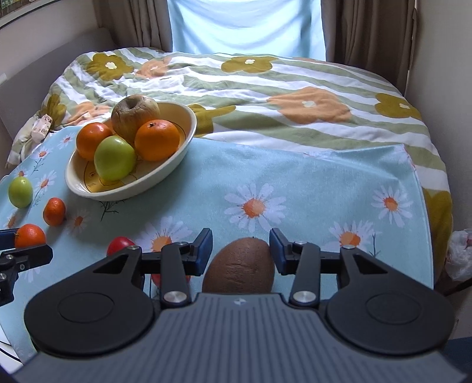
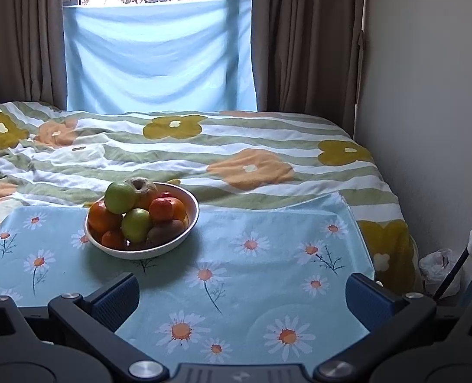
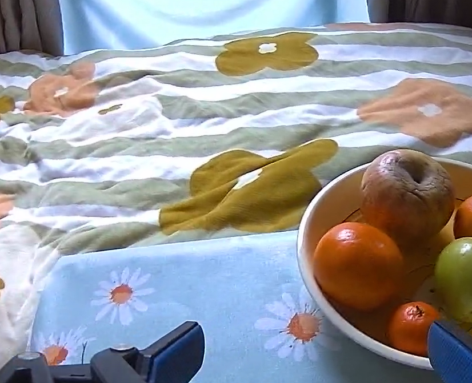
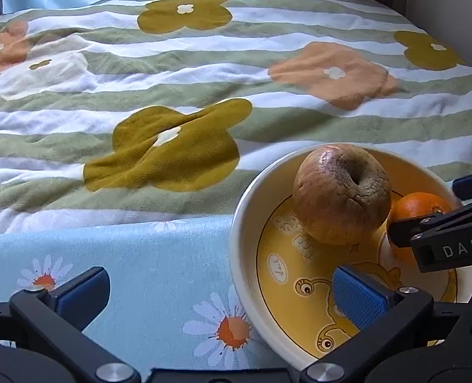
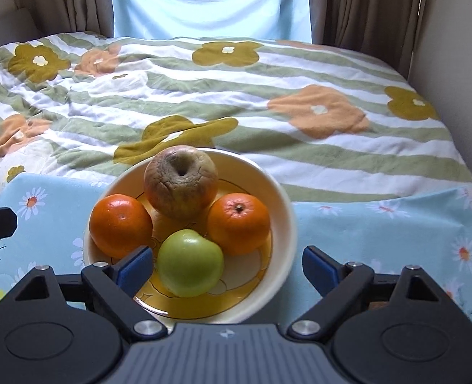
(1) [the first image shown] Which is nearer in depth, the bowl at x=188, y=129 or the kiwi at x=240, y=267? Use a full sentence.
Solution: Comparing the bowl at x=188, y=129 and the kiwi at x=240, y=267, the smaller distance from the camera belongs to the kiwi.
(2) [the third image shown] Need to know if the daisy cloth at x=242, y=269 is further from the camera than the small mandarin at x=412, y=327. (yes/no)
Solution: Yes
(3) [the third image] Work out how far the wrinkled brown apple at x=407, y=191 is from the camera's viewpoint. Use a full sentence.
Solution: The distance between the lens and the wrinkled brown apple at x=407, y=191 is 26.5cm.
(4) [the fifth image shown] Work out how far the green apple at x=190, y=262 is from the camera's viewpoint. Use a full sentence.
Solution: The green apple at x=190, y=262 sits 19.7cm from the camera.
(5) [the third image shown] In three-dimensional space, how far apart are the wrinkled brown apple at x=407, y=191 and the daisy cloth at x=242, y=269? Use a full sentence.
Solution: Measured point to point, the wrinkled brown apple at x=407, y=191 and the daisy cloth at x=242, y=269 are 13.5cm apart.
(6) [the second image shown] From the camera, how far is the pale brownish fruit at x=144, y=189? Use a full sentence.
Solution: The estimated depth of the pale brownish fruit at x=144, y=189 from the camera is 53.9cm.
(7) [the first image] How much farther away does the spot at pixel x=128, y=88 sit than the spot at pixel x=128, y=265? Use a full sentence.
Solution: The depth offset of the spot at pixel x=128, y=88 relative to the spot at pixel x=128, y=265 is 89.3cm.
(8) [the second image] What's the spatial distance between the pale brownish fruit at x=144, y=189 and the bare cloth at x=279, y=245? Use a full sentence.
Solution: Taking depth into account, the pale brownish fruit at x=144, y=189 and the bare cloth at x=279, y=245 are 24.7cm apart.
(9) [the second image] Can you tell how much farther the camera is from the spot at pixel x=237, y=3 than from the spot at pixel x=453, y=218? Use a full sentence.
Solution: Seen from the camera, the spot at pixel x=237, y=3 lies further off than the spot at pixel x=453, y=218 by about 70.0cm.
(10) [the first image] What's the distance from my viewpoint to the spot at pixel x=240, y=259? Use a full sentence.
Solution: The camera's distance to the spot at pixel x=240, y=259 comes out to 11.5cm.
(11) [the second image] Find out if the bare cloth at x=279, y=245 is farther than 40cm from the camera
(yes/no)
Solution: Yes
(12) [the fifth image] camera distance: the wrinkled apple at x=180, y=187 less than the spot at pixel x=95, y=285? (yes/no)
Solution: No
